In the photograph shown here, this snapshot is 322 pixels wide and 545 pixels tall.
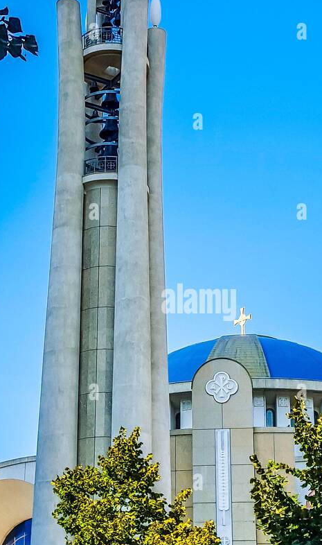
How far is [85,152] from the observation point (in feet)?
143

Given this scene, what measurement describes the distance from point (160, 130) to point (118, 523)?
74.6 feet

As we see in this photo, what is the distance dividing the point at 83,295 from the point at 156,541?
690 inches

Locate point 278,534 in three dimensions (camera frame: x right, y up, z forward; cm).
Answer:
(262, -585, 2128)

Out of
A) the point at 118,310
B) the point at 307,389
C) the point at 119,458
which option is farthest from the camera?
the point at 307,389

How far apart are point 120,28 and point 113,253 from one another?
10.5m

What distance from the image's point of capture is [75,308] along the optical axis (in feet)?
131

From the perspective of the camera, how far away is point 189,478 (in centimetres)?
4082

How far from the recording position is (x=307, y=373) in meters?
50.2

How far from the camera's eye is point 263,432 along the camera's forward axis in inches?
1610

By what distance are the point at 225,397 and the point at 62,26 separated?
1764 centimetres

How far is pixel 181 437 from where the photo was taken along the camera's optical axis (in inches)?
1642

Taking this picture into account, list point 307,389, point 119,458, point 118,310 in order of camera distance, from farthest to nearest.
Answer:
point 307,389 → point 118,310 → point 119,458

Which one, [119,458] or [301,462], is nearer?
[119,458]

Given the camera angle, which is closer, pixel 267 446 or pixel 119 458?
pixel 119 458

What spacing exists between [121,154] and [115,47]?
212 inches

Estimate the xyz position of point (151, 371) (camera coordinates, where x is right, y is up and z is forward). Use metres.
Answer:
(-0.40, -4.07, 39.77)

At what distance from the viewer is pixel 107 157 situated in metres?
42.4

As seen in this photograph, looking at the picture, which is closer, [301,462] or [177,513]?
[177,513]

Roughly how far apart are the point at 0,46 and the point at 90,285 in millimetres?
32275

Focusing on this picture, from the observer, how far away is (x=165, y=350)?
4037 centimetres

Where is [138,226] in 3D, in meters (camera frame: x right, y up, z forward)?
(-0.91, 1.89, 40.08)

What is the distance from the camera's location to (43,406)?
127 feet
